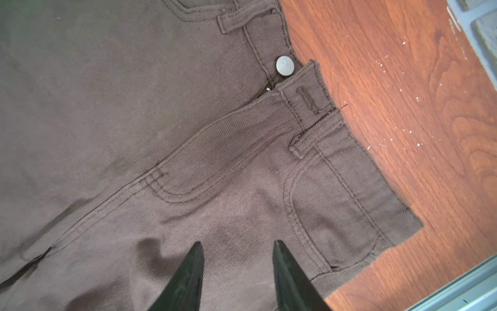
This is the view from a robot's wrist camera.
Determine how far the end effector tips are from the white button. (in centimeters) Number only.
14.1

how far do the fingers have to go forward to get to the trousers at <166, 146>
(in centimeters) Number only.
8.2

in my own camera frame should I move up or down so I'm pointing straight at the trousers
up

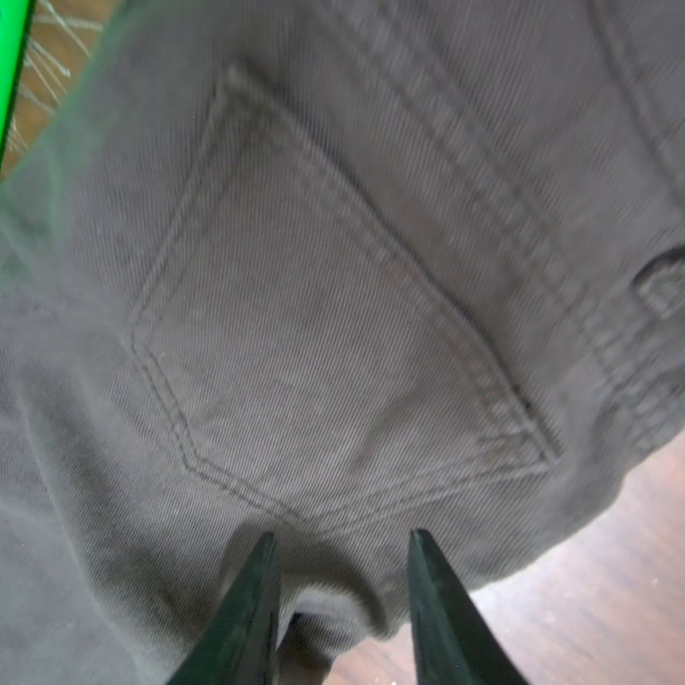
Determine how far the end effector tips are from the back pocket at <334, 389>. (in centimeters) Number only.
5.6

